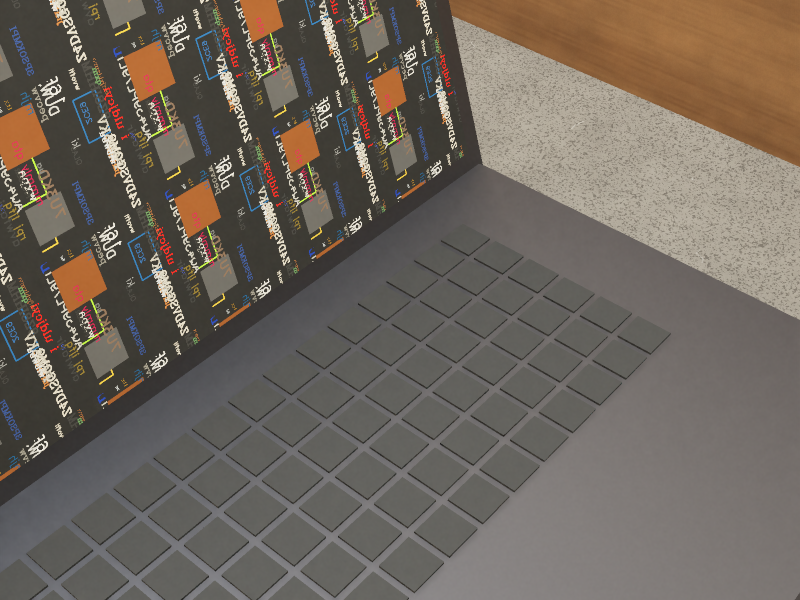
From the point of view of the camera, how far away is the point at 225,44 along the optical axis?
0.45 metres

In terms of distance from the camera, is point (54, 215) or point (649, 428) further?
point (649, 428)

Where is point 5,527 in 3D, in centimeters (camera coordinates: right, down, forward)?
(-13.9, 8.0, 41.0)

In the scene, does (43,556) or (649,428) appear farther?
(649,428)

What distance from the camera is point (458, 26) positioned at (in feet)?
2.31

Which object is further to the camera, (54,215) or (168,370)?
(168,370)

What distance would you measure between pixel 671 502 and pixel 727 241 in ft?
0.58

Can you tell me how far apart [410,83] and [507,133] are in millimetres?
104

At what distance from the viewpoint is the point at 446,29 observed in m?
0.54

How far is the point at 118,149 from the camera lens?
424 mm

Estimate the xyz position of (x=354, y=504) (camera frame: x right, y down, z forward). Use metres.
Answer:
(-0.016, 0.074, 0.419)

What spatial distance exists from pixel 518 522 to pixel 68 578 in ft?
0.51

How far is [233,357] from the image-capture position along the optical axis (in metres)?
0.47

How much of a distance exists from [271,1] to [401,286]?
0.13m

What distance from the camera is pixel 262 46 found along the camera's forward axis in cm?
46.3

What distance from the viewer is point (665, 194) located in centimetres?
58.2

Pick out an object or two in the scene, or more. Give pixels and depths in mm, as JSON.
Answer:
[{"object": "laptop", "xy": [349, 335], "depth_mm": 484}]

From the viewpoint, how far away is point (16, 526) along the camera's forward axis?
41.1 cm
